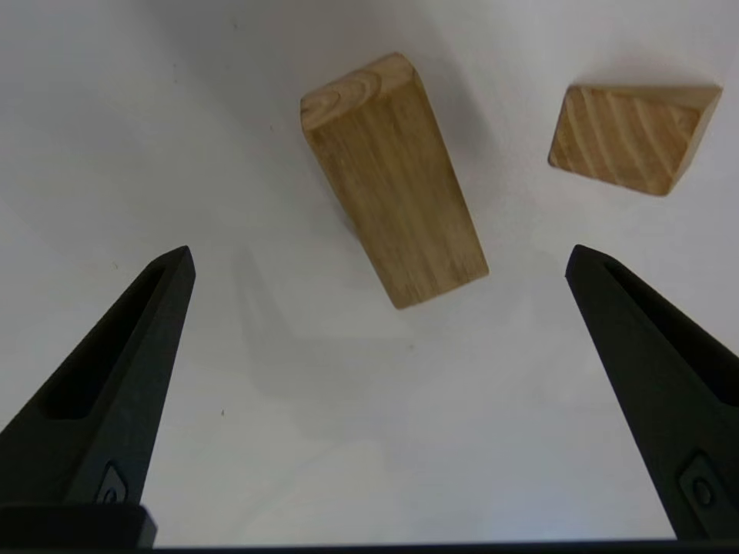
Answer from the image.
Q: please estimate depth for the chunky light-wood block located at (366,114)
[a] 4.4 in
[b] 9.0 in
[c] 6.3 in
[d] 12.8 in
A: a
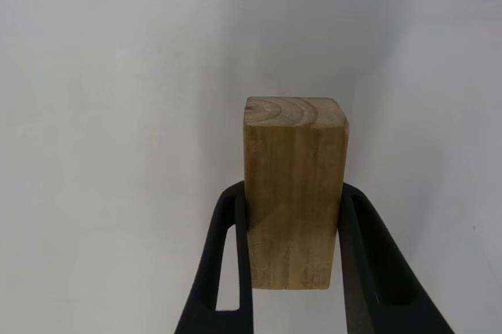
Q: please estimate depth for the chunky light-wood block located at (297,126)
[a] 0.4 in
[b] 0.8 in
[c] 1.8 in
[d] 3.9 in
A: d
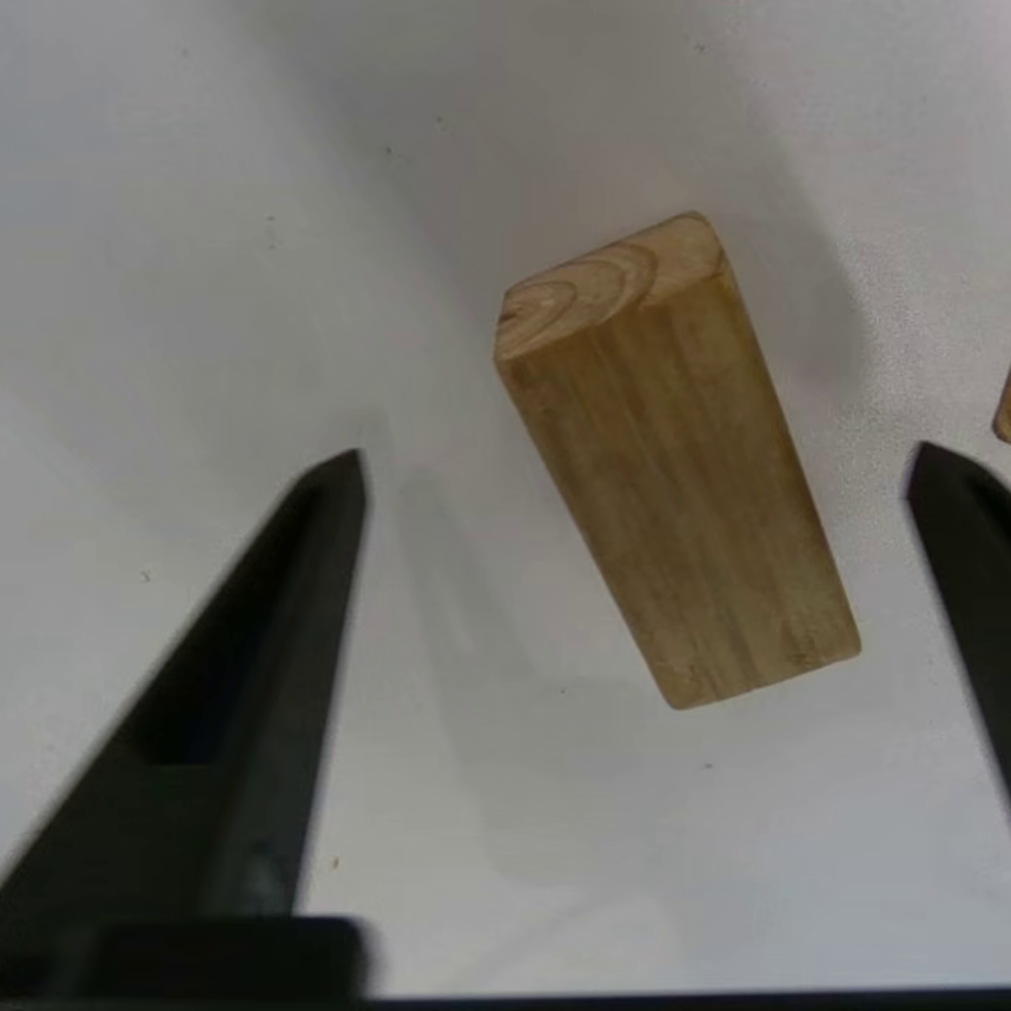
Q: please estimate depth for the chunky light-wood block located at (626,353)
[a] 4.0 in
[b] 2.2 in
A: a
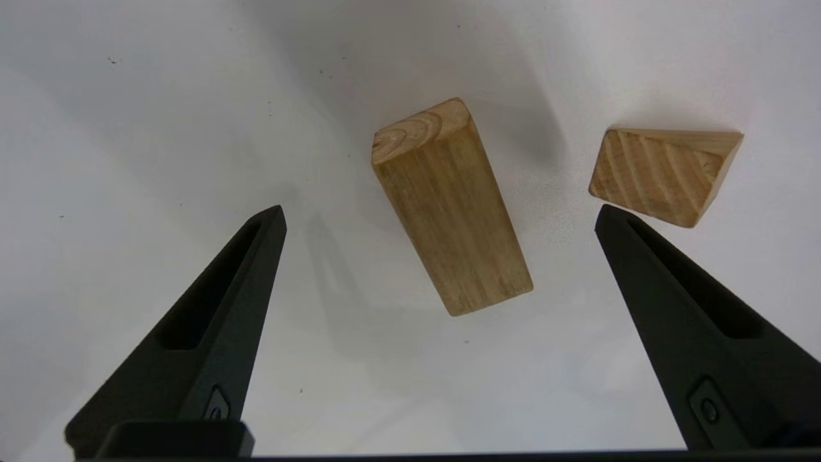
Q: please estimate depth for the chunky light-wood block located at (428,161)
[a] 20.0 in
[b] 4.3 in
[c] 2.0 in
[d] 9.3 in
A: b
